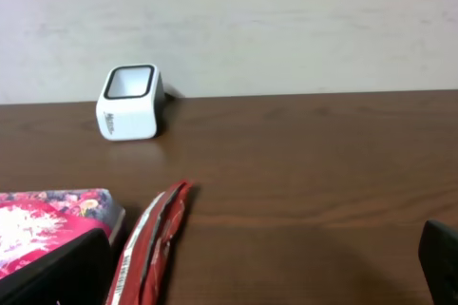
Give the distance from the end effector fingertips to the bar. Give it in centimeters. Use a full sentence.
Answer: Measured at the fingertips, my distance to the bar is 20.0 centimetres.
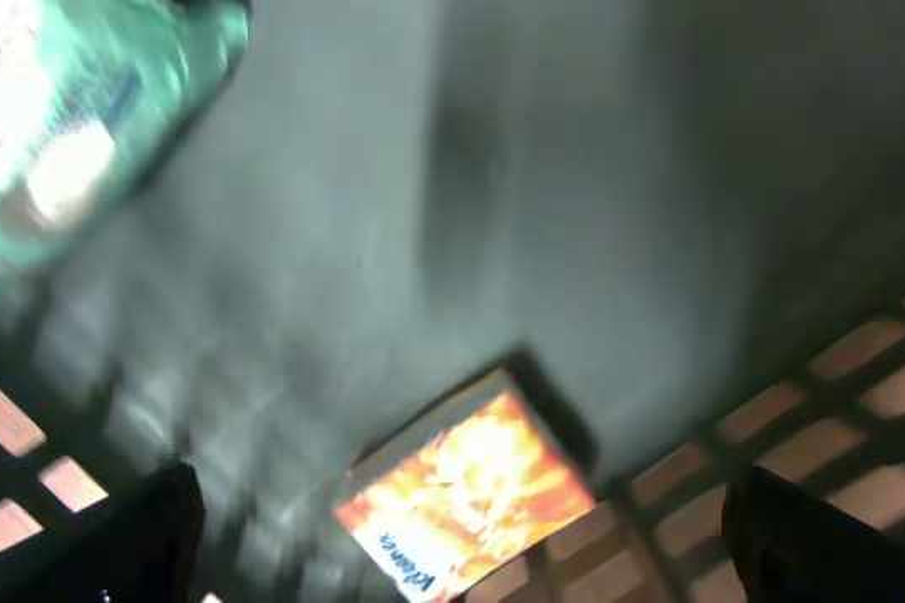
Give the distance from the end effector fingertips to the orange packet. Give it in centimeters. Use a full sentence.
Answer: Measured at the fingertips, my distance to the orange packet is 10.3 centimetres.
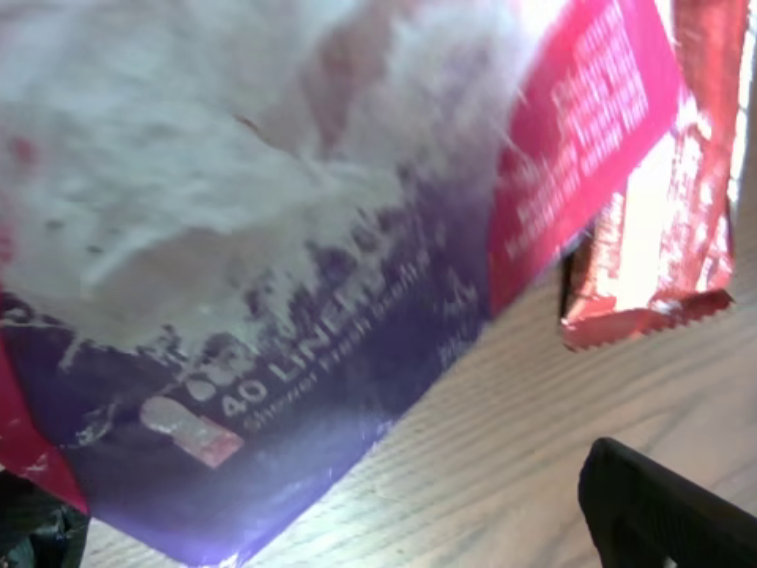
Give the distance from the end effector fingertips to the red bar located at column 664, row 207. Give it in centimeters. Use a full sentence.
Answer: Measured at the fingertips, my distance to the red bar located at column 664, row 207 is 10.8 centimetres.
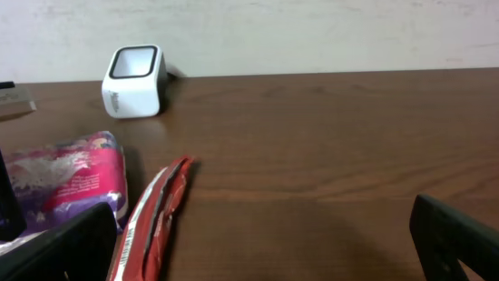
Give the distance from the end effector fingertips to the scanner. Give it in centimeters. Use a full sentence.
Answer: Measured at the fingertips, my distance to the scanner is 42.2 centimetres.
